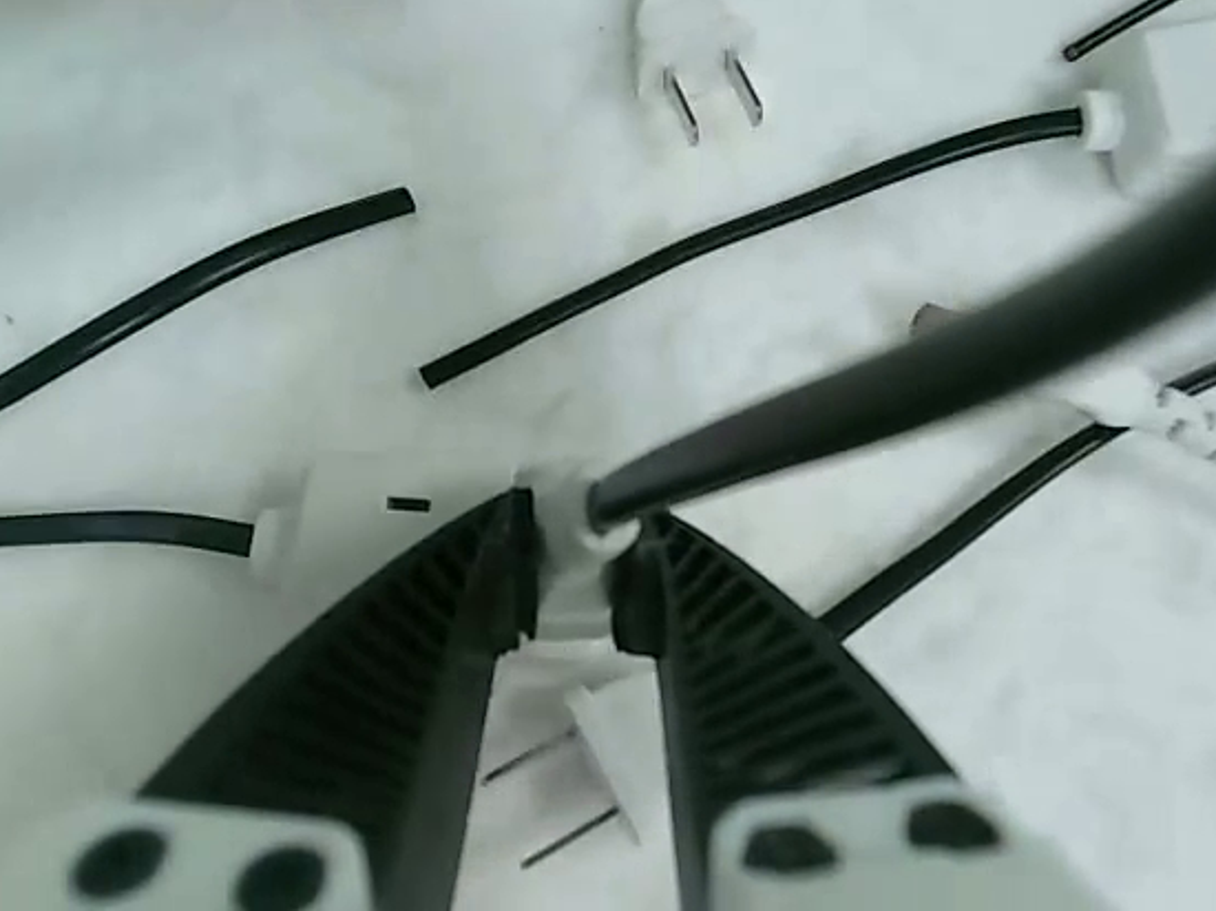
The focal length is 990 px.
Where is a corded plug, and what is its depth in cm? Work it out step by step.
Position in the image: (690, 38)
Opposite edges: (632, 41), (746, 24)
Span in the image = √((746 − 632)² + (41 − 24)²) = 115 px
Real span ≈ 2.2 cm
Depth = focal length × real span / span in the image = 990 × 2.2 / 115 = 18.9 cm
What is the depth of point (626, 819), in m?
0.153
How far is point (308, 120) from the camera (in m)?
0.197
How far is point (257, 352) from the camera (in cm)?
18.0
